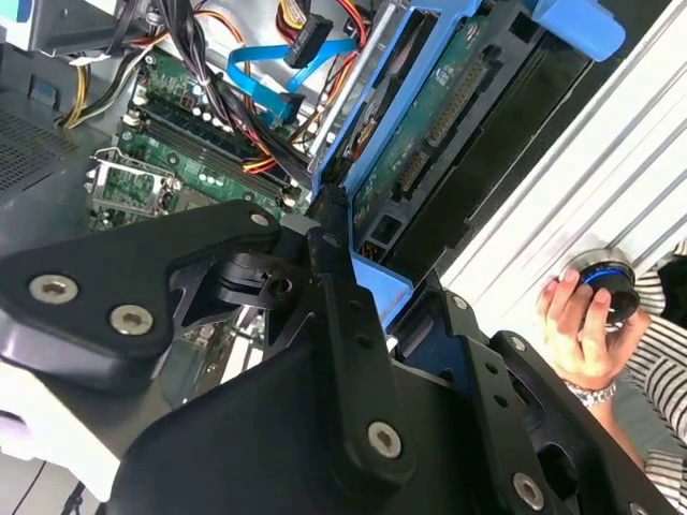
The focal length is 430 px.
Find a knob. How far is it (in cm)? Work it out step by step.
Location: (604, 268)
Edge pixels: (589, 252), (633, 313)
Apparent span = √((633 − 589)² + (313 − 252)²) = 75 px
True span ≈ 7.3 cm
Distance = focal length × true span / apparent span = 430 × 7.3 / 75 = 41.9 cm
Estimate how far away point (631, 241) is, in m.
0.440
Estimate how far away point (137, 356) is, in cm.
6.1
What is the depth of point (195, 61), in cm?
28.1
